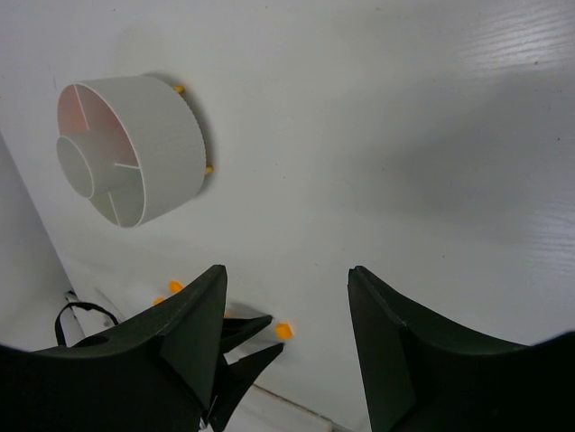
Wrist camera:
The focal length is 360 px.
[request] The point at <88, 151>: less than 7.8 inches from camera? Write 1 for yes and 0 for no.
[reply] 0
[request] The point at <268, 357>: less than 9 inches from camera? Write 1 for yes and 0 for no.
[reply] 0
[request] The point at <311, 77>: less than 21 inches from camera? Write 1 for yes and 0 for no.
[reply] 1
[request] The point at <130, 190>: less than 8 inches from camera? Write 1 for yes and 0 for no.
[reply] 0
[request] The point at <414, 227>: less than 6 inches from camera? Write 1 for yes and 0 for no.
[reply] 0
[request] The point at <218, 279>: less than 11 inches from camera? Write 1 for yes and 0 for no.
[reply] 1
